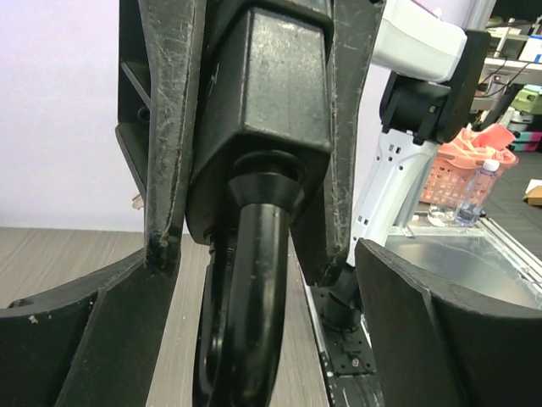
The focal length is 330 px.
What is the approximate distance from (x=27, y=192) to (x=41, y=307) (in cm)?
81.1

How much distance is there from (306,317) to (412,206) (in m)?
0.424

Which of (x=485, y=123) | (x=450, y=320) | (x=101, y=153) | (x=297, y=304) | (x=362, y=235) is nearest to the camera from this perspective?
(x=450, y=320)

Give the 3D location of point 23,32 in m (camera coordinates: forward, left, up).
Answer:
(0.565, 0.425, 0.296)

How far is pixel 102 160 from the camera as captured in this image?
69.5cm

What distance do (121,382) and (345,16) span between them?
0.373 feet

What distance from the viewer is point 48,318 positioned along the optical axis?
2.40 inches

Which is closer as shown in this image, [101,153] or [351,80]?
[351,80]

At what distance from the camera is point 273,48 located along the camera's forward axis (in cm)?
6.7

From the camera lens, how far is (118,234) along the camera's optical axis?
2.329 feet

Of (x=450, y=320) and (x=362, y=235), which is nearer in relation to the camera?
(x=450, y=320)

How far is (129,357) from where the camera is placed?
9.6 centimetres

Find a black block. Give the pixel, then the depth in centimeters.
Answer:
(271, 76), 6.5 centimeters

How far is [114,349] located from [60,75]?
2.234ft

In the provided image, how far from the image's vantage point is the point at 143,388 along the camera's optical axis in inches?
4.21

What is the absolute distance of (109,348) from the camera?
8.4 centimetres

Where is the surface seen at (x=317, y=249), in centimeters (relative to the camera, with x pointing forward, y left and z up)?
(7.4, -1.0, -1.0)

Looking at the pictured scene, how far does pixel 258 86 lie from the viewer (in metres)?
0.063
